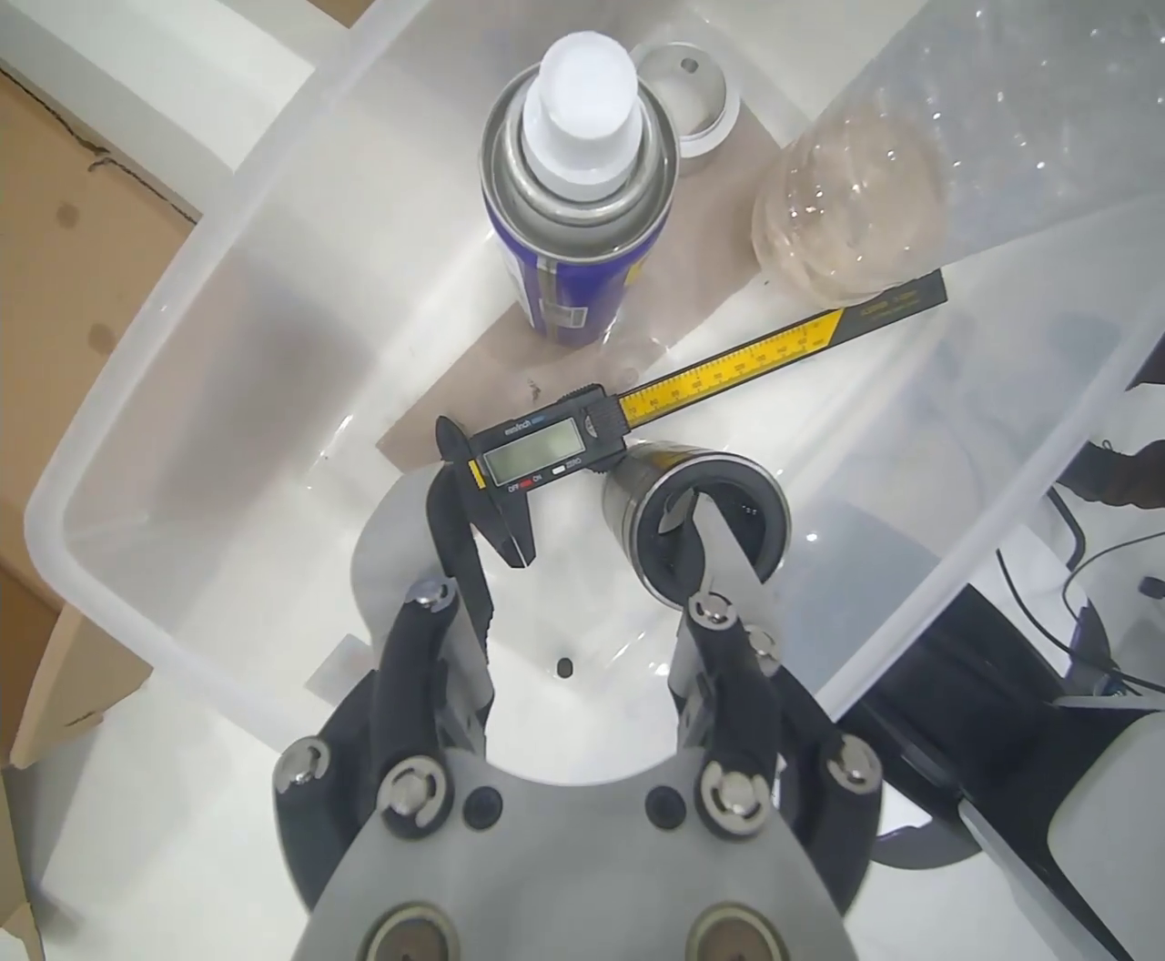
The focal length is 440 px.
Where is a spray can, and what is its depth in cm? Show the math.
Pixel: (583, 227)
Edge pixels: (482, 137), (662, 231)
Span in pixels = √((662 - 482)² + (231 - 137)²) = 203 px
True span ≈ 4.2 cm
Depth = focal length × true span / span in pixels = 440 × 4.2 / 203 = 9.1 cm
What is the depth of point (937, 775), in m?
0.630
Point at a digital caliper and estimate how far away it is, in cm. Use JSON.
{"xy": [548, 446], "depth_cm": 18.0}
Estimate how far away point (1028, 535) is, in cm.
61.1
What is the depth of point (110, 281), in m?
0.175
